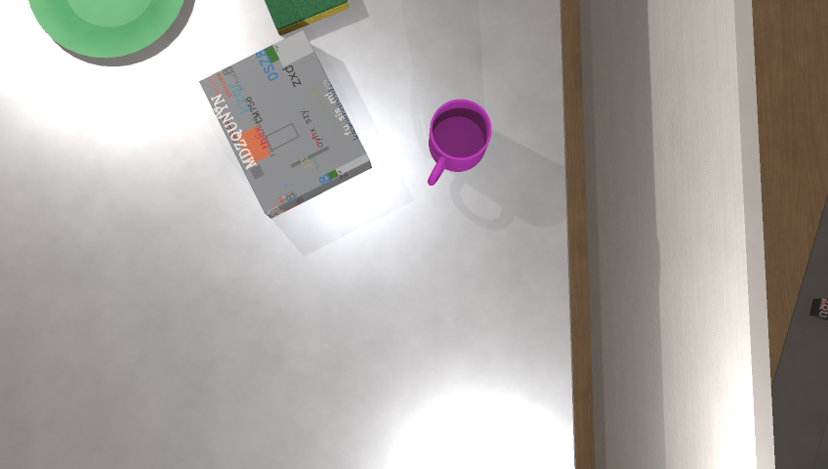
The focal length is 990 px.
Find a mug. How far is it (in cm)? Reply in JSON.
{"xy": [458, 137], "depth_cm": 136.3}
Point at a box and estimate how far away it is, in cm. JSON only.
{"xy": [285, 124], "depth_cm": 130.7}
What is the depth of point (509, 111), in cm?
137.1
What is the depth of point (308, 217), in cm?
135.6
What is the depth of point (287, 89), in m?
1.311
